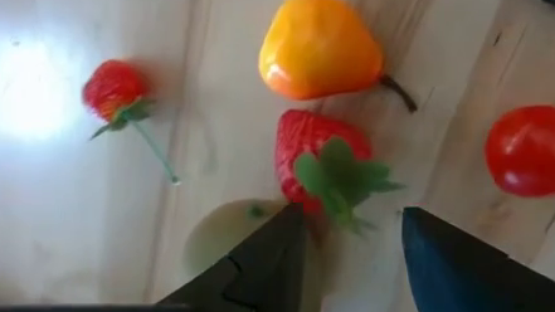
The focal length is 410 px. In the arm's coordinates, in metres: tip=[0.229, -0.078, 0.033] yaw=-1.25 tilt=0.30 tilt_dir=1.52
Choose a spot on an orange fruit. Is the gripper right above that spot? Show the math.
Orange fruit: at (316, 47)
Spot straight below the gripper: (356, 217)
Offset right in the image: about -0.013 m
Offset up in the image: about 0.046 m
Image right, in the arm's axes = (cos(yaw), sin(yaw)) = (cos(-1.25), sin(-1.25)) = (0.315, -0.949)
Image up, in the arm's axes = (-sin(yaw), cos(yaw)) = (0.949, 0.315)
Move = offset right * image right + offset up * image up = -0.013 * (0.315, -0.949) + 0.046 * (0.949, 0.315) = (0.040, 0.027) m
Target = tip + move = (0.229, -0.078) + (0.040, 0.027) = (0.269, -0.051) m
Distance to move = sqrt(0.040^2 + 0.027^2) = 0.048 m
Lined up (within 0.02 m)? 0.048 >= 0.02, so no
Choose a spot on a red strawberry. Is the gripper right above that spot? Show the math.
Red strawberry: at (316, 154)
Spot straight below the gripper: (356, 217)
Offset right in the image: about -0.012 m
Offset up in the image: about 0.017 m
Image right, in the arm's axes = (cos(yaw), sin(yaw)) = (cos(-1.25), sin(-1.25)) = (0.315, -0.949)
Image up, in the arm's axes = (-sin(yaw), cos(yaw)) = (0.949, 0.315)
Move = offset right * image right + offset up * image up = -0.012 * (0.315, -0.949) + 0.017 * (0.949, 0.315) = (0.012, 0.017) m
Target = tip + move = (0.229, -0.078) + (0.012, 0.017) = (0.241, -0.061) m
Distance to move = sqrt(0.012^2 + 0.017^2) = 0.021 m
Lined up (within 0.02 m)? 0.021 >= 0.02, so no
